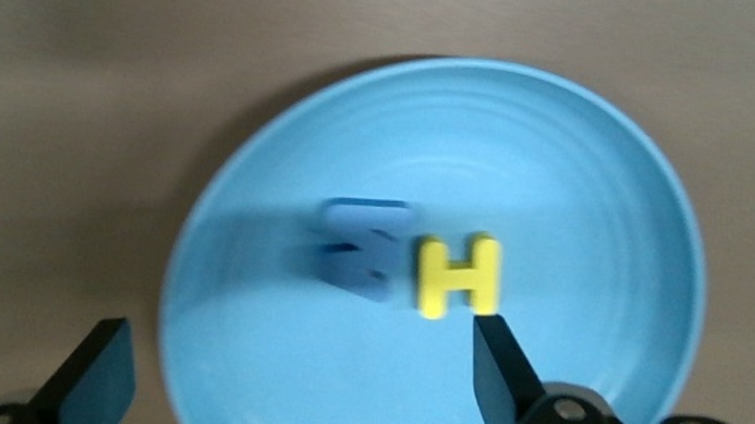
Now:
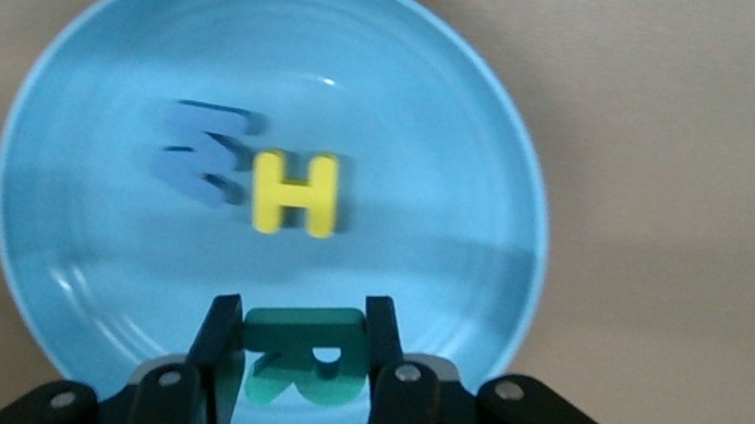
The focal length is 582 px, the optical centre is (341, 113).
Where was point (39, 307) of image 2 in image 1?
out of view
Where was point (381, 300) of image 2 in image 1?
on the gripper
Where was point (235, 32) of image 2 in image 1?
[391, 126]
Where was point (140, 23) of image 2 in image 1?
[300, 130]
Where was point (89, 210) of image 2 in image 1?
[242, 324]
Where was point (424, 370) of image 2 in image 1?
on the gripper
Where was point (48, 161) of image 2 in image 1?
[204, 282]
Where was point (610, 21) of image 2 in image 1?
[725, 76]
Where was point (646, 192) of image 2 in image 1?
out of view
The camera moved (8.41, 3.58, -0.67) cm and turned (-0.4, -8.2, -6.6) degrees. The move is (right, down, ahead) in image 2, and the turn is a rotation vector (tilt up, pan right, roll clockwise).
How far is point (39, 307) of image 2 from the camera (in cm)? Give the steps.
In image 1: out of view, so can't triangulate
Depth ≈ 22.1 cm
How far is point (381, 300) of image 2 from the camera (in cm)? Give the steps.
In image 1: it moves with the camera, so can't triangulate
Depth ≈ 15.4 cm
